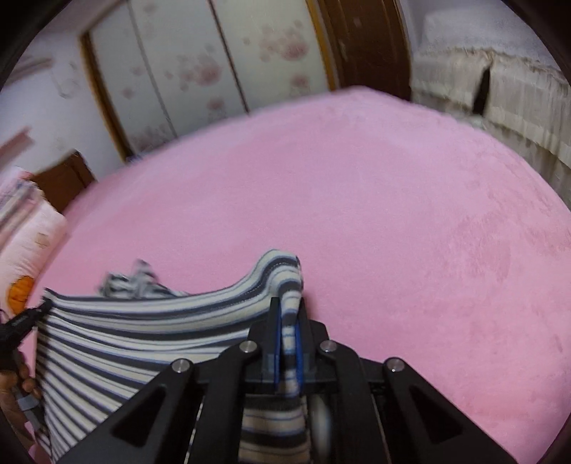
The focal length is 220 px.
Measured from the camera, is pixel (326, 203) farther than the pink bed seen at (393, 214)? yes
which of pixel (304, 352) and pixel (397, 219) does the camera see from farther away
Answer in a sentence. Depth comparison of pixel (304, 352) and pixel (397, 219): the farther is pixel (397, 219).
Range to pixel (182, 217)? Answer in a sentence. In camera coordinates, pixel (182, 217) has a depth of 0.361 metres.
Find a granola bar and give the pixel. This photo doesn't show any granola bar.
